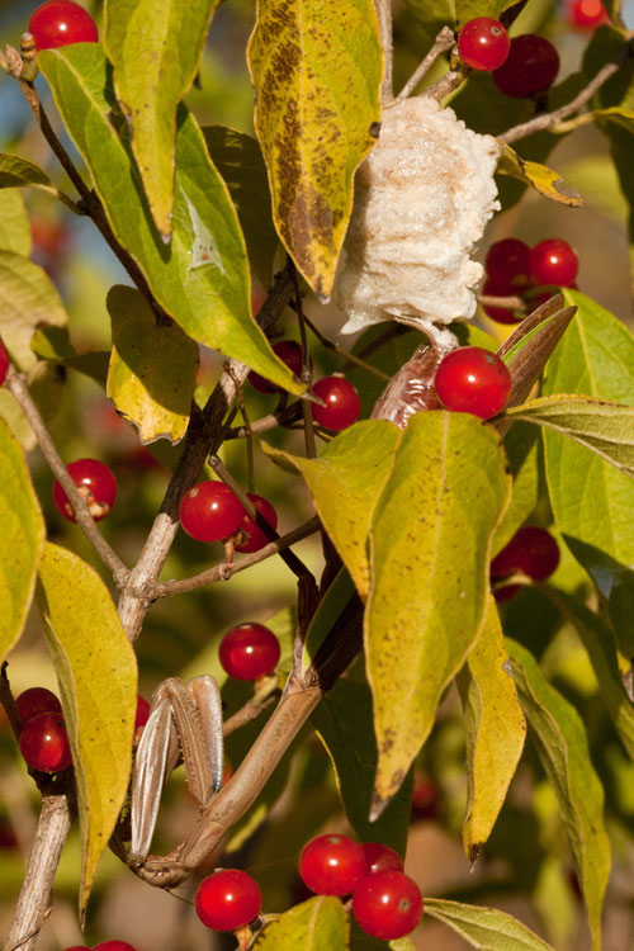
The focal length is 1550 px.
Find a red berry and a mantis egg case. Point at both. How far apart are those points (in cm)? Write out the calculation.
Red berry: at (473, 382), depth: about 15.5 cm
Mantis egg case: at (416, 221), depth: about 17.5 cm
Gap across the image: about 2.0 cm
Depth gap = 17.5 - 15.5 = 2.0 cm
Distance = sqrt(gap across the image^2 + depth gap^2) = sqrt(2.0^2 + 2.0^2) = 2.8 cm
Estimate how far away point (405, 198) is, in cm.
17.4
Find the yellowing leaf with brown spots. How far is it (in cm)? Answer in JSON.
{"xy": [426, 578], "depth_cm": 14.4}
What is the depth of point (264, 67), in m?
0.161
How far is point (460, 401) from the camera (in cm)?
15.6
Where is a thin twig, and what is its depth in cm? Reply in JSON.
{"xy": [65, 478], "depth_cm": 17.4}
